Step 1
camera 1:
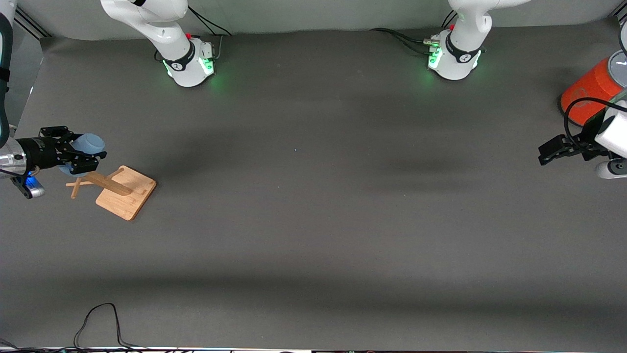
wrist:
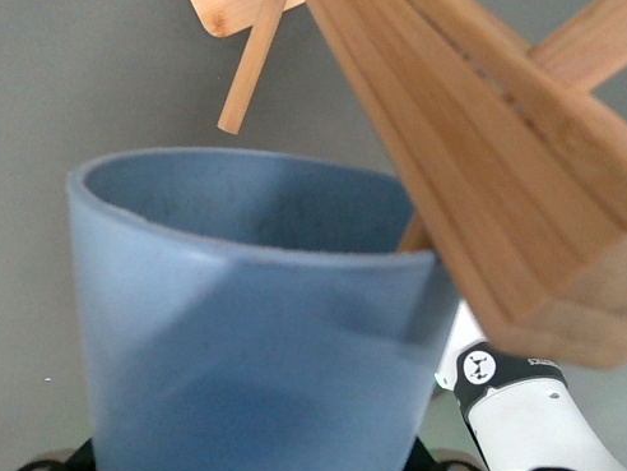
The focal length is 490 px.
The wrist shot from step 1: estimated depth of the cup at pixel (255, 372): 7.4 centimeters.
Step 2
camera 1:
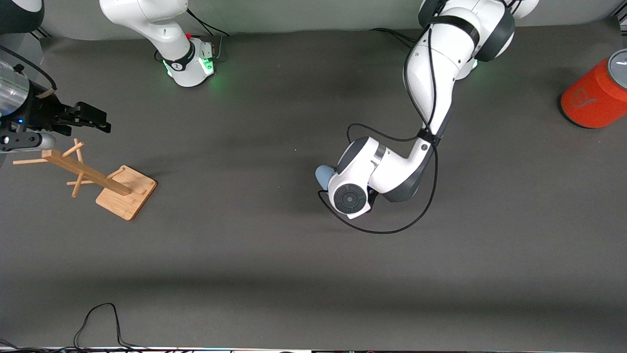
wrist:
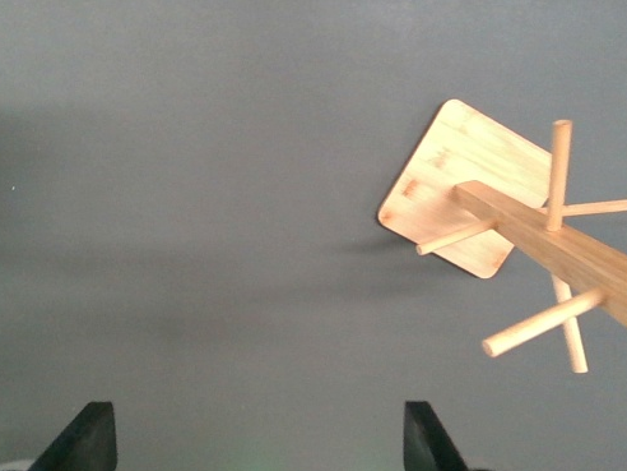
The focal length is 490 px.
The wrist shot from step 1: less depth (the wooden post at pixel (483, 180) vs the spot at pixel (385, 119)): The wooden post at pixel (483, 180).
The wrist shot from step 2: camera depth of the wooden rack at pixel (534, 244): 37.7 centimeters.
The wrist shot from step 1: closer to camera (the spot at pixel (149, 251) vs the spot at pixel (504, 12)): The spot at pixel (149, 251).
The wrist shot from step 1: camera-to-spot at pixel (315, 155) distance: 45.5 centimeters.
